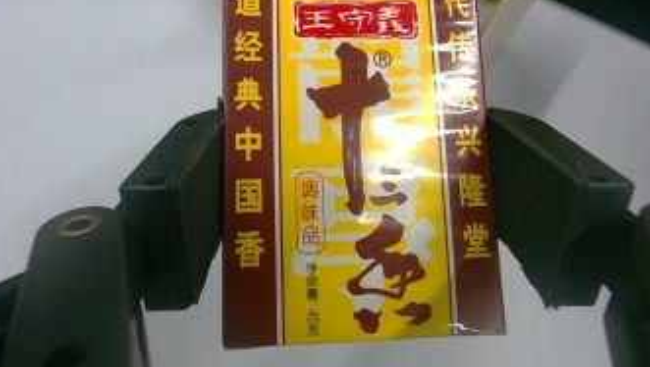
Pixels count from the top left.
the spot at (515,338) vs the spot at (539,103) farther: the spot at (539,103)
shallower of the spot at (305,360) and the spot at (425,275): the spot at (425,275)
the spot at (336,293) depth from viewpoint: 8.0 centimetres
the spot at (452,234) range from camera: 8.3 centimetres
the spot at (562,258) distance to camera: 6.7 centimetres
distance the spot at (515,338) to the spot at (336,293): 15.2 centimetres
